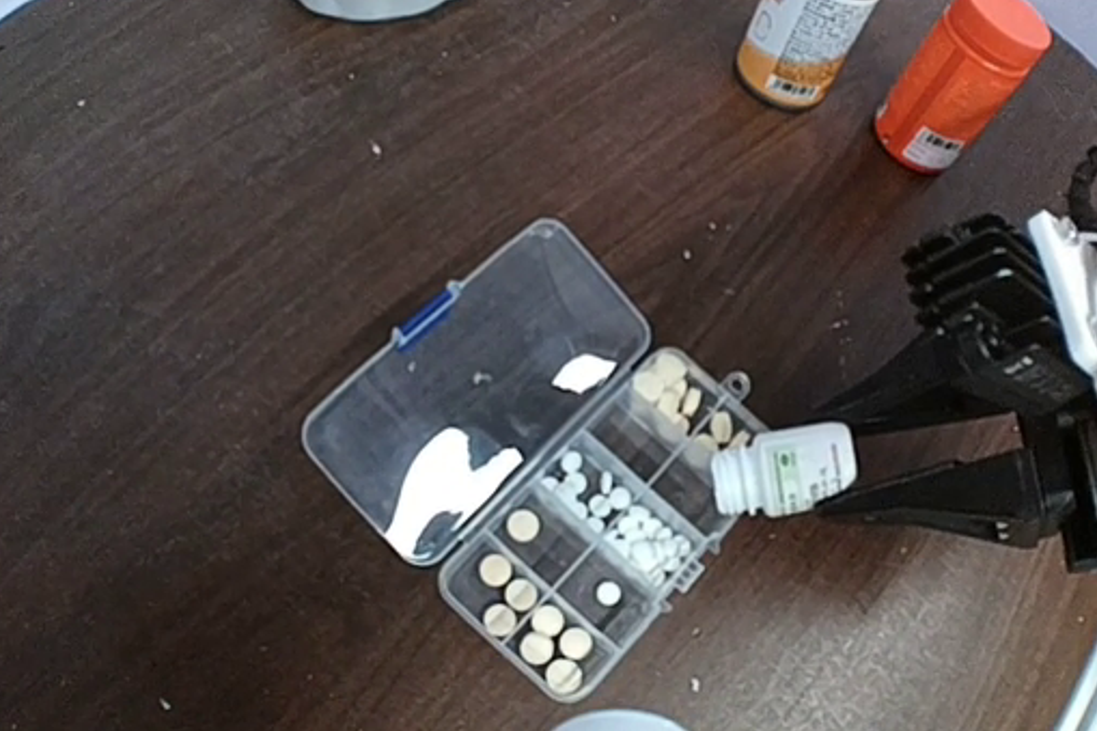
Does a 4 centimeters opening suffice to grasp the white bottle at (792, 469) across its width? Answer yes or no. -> Yes.
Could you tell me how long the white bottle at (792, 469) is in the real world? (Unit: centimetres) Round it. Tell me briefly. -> I'd put the white bottle at (792, 469) at 5 centimeters.
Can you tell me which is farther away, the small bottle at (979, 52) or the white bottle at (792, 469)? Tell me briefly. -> The small bottle sits farther back.
